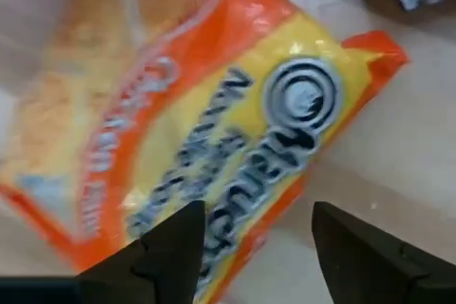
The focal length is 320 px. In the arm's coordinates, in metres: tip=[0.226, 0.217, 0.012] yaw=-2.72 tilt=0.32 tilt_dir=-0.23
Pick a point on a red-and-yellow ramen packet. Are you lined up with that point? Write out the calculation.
Red-and-yellow ramen packet: pixel (245, 99)
Where the gripper would land: (260, 213)
Error right in the image ~ -0.006 m
Error up in the image ~ 0.039 m
Image right, in the arm's axes = (cos(yaw), sin(yaw)) = (cos(-2.72), sin(-2.72)) = (-0.912, -0.409)
Image up, in the arm's axes = (-sin(yaw), cos(yaw)) = (0.409, -0.912)
Move = error right * image right + error up * image up = -0.006 * (-0.912, -0.409) + 0.039 * (0.409, -0.912) = (0.021, -0.033) m
New position = tip + move = (0.226, 0.217) + (0.021, -0.033) = (0.247, 0.184) m
Distance to move = sqrt(0.021**2 + (-0.033)**2) = 0.039 m
Lined up (within 0.02 m)? 0.039 >= 0.02, so no
